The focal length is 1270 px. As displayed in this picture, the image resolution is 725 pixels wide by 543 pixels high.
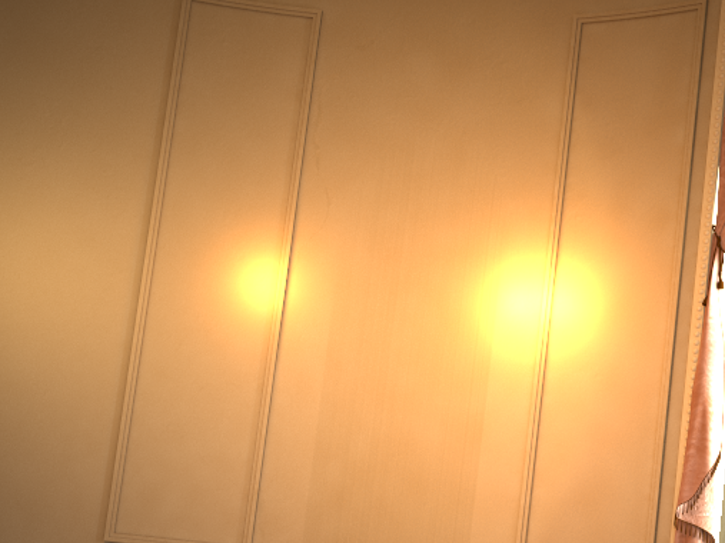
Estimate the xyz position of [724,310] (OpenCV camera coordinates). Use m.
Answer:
(1.65, 0.17, 5.68)

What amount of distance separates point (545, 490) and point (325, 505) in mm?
1118

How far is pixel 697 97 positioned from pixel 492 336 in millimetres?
1478

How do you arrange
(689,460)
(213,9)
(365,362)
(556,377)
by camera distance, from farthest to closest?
(213,9), (365,362), (556,377), (689,460)

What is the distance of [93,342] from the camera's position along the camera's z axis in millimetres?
6444

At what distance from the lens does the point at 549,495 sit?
19.0ft

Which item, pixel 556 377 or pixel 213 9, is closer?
pixel 556 377

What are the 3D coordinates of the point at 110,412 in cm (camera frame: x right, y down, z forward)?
(-123, 70, 639)

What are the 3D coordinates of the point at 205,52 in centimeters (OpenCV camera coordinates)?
(-79, -111, 677)

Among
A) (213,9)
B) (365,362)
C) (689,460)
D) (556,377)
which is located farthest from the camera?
(213,9)

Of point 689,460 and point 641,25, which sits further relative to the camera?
point 641,25

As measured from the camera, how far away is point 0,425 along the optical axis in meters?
6.29

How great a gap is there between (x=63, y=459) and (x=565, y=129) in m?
2.92

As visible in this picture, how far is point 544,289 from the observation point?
6.05m

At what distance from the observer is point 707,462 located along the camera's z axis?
5.20 metres

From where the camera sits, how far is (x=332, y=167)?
6.60 metres

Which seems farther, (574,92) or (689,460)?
(574,92)

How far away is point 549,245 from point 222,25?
2.08m

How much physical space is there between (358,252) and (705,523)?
2.26m

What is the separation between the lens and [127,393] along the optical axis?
6.39 m

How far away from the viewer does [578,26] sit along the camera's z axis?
6.30 metres

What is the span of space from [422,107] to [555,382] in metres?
1.60

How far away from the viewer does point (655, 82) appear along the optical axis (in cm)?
601
